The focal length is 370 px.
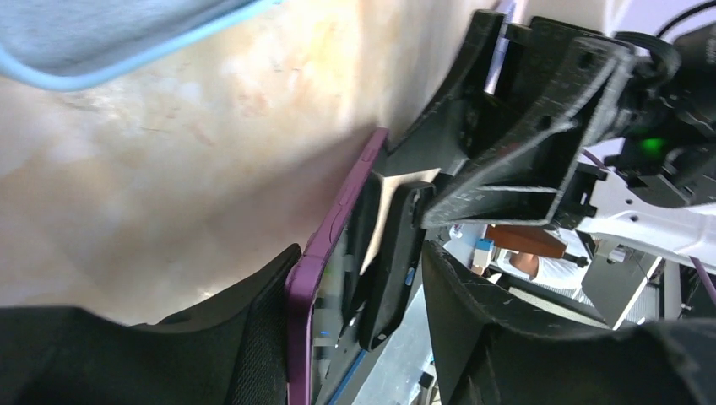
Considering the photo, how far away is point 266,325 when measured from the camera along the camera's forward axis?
3.76 inches

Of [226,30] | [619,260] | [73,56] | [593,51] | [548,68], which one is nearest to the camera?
[73,56]

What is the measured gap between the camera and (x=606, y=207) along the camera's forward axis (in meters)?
0.412

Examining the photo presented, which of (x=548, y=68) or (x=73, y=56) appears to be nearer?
(x=73, y=56)

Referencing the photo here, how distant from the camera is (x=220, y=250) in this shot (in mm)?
140

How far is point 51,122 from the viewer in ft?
0.262

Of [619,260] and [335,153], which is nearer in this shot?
[335,153]

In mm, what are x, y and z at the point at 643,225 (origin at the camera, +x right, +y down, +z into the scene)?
(308, 26, 397)

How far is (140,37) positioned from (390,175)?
0.578 ft

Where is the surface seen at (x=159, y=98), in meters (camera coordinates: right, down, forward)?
(-0.056, -0.029, 0.099)

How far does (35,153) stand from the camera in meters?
0.079

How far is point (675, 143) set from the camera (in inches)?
9.87

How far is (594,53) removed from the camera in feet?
0.545

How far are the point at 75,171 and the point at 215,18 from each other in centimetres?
5.2

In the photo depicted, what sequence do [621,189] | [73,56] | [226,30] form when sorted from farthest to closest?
[621,189] > [226,30] > [73,56]

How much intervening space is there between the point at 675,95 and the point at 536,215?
10.9 cm

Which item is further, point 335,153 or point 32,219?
point 335,153

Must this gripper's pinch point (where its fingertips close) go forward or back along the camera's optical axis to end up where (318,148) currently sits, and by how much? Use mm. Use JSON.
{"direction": "forward", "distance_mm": 26}

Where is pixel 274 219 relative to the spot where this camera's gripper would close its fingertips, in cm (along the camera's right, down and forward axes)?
(-4.0, -1.2, 1.5)

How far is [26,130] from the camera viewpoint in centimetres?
7.7

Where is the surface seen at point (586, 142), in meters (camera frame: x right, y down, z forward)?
(0.115, -0.031, 0.187)

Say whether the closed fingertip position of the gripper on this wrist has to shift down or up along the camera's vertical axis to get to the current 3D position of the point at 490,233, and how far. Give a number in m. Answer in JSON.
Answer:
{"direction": "down", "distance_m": 0.066}

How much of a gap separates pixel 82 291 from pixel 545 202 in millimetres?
219

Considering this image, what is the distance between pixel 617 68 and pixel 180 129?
0.185 meters

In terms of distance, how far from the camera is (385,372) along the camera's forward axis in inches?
17.89

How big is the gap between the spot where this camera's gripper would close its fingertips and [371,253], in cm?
13.8

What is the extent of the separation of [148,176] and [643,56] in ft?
0.914
